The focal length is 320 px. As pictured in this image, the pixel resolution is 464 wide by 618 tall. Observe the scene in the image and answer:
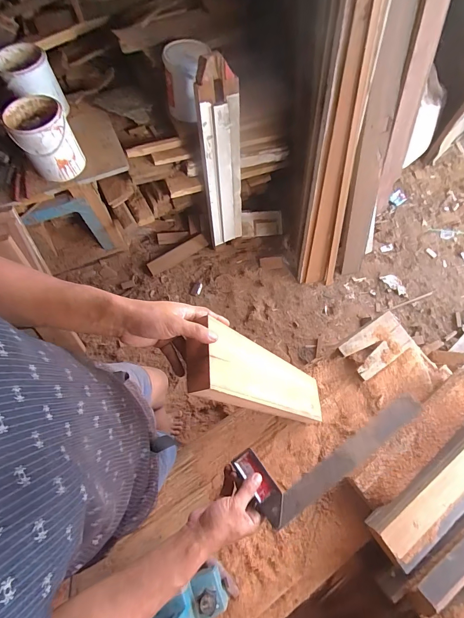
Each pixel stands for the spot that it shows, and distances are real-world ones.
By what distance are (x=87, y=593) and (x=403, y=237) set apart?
6.474 ft

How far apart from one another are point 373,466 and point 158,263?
1.307 meters

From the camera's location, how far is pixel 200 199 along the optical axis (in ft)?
5.234

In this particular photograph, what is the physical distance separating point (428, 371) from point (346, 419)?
0.996 feet

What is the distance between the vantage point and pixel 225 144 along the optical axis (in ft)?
4.222

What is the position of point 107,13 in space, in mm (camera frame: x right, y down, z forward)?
(-565, -1326, 1557)

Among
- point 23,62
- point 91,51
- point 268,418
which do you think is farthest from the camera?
point 91,51

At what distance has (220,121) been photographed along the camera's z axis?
47.21 inches

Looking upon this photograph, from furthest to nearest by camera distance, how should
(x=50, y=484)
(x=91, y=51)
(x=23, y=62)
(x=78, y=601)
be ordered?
(x=91, y=51)
(x=23, y=62)
(x=78, y=601)
(x=50, y=484)

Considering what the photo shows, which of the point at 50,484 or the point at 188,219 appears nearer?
the point at 50,484

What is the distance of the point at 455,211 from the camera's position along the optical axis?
1935 millimetres

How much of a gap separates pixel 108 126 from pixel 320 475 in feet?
5.103

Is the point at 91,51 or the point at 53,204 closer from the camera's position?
the point at 53,204

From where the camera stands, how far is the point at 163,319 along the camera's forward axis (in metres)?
0.421

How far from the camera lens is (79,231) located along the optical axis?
1.683 meters

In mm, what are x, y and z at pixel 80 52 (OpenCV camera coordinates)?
(-675, -1135, 1523)

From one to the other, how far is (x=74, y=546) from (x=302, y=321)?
4.772 ft

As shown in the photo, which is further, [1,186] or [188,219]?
[188,219]

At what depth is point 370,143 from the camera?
132.8cm

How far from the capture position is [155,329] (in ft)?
1.369

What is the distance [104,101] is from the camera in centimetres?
139.1

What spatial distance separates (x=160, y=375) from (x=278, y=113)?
1.230 meters

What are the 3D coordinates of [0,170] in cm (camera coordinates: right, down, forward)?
(-81.4, -48.2, 116.7)
